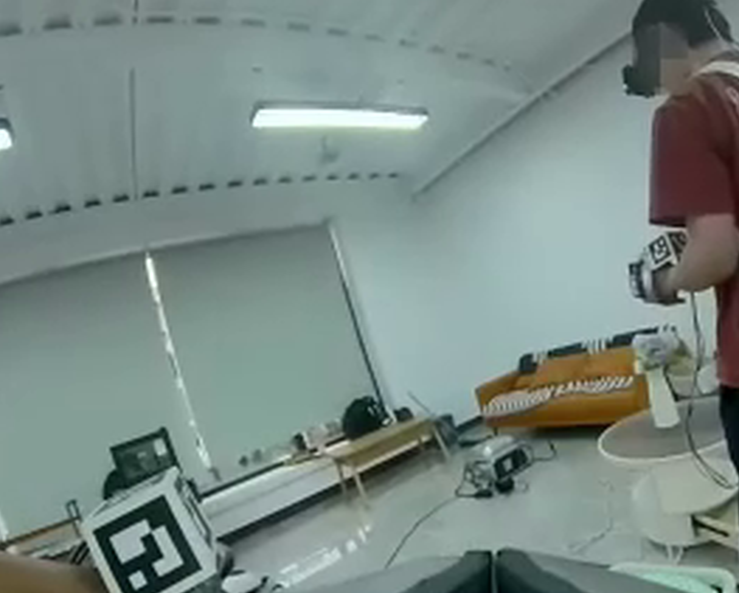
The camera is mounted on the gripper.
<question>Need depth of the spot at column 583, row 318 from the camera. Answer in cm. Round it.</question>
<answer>It's 325 cm away.</answer>
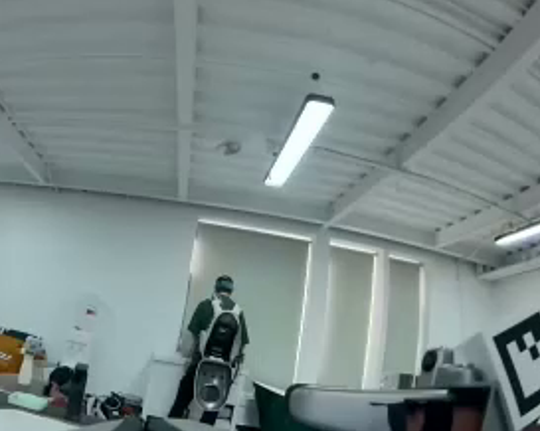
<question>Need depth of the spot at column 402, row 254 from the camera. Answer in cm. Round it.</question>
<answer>It's 481 cm away.</answer>
